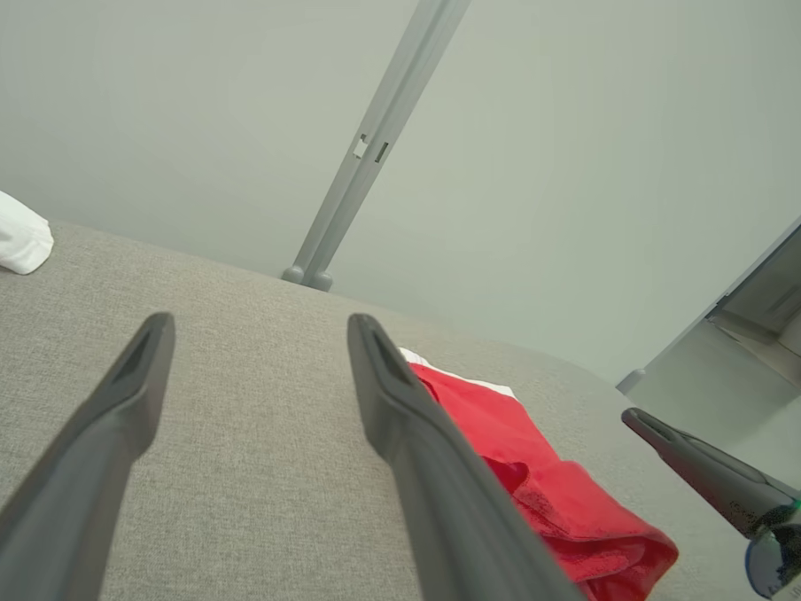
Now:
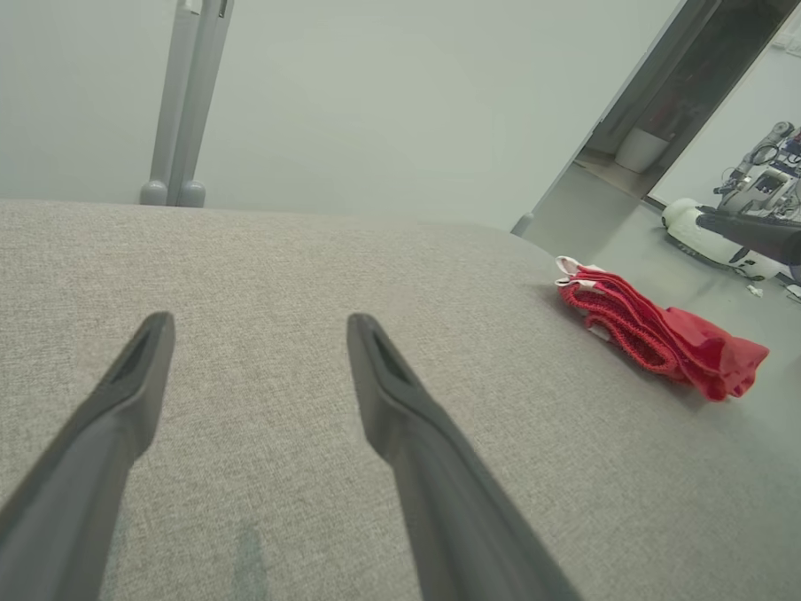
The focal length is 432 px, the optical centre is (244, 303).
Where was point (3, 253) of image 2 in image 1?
[225, 295]
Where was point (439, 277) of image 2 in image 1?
[508, 386]
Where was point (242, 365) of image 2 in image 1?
[351, 392]
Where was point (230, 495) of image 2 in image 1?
[335, 450]
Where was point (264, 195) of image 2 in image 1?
[380, 296]
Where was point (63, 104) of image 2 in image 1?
[249, 202]
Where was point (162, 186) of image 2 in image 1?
[300, 271]
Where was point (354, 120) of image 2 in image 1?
[471, 251]
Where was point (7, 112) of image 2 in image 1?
[211, 201]
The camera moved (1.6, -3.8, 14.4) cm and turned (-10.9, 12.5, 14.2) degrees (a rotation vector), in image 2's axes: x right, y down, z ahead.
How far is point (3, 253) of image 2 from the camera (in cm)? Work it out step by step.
Same point in image 1: (225, 295)
Lens distortion: small
With the camera's turn undone = (225, 295) rotated by (10.9, -12.5, -14.2) degrees = (115, 228)
Parallax in x = 115 - 3 = 112 px
Pixels from centre = 115 - 244 = -129 px
Depth = (focal length × move right - pixels from centre × move ahead) / parallax = (432 × 1.6 - (-129) × 14.4) / 112 = (691.2 - (-1857.6)) / 112 = 2548.8 / 112 = 22.8 cm
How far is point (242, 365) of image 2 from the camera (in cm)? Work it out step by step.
Same point in image 1: (351, 392)
Lens distortion: small
With the camera's turn undone = (351, 392) rotated by (10.9, -12.5, -14.2) degrees = (262, 292)
Parallax in y = 292 - 365 = -73 px
Pixels from centre = 292 - 303 = -11 px
Depth = (focal length × move down - pixels from centre × move ahead) / parallax = (432 × (-3.8) - (-11) × 14.4) / (-73) = (-1641.6 - (-158.4)) / (-73) = -1483.2 / (-73) = 20.3 cm
